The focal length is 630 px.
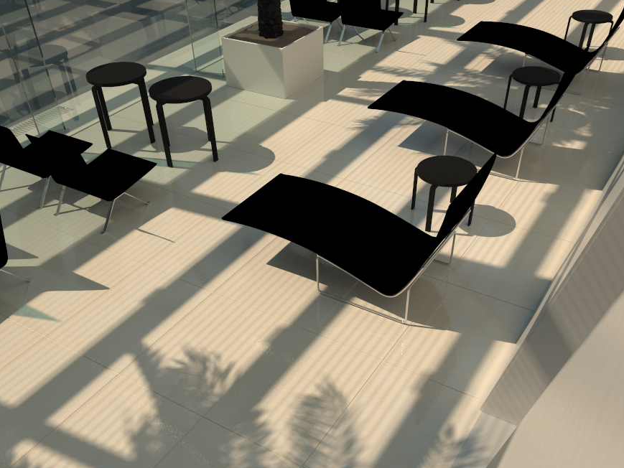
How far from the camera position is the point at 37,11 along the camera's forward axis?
24.1ft

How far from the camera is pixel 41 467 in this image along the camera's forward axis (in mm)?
3901

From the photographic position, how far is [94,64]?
26.7ft

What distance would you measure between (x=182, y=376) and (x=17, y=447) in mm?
1208

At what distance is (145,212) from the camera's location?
6.53 meters

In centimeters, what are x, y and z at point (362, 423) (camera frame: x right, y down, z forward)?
(35, 129, 415)

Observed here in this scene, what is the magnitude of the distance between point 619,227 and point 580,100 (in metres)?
6.05

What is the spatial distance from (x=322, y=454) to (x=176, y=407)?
3.67 ft

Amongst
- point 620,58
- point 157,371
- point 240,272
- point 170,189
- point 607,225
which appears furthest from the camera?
point 620,58

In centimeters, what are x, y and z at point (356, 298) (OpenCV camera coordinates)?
(38, 55, 527)

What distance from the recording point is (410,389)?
4396 millimetres

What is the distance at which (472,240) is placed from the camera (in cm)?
595

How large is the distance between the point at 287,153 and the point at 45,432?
435cm

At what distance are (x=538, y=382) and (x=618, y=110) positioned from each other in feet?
18.4

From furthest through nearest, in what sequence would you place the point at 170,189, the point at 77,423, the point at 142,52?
the point at 142,52 → the point at 170,189 → the point at 77,423

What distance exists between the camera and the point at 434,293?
5301 millimetres

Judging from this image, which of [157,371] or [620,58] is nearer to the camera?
[157,371]

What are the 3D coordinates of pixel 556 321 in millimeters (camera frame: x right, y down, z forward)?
(1399, 500, 3548)

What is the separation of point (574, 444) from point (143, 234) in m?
5.81

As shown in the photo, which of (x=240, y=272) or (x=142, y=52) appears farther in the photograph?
(x=142, y=52)

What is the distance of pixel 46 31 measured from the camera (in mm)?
7485

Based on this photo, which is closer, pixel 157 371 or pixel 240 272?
pixel 157 371

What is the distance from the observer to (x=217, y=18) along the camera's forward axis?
9902 millimetres
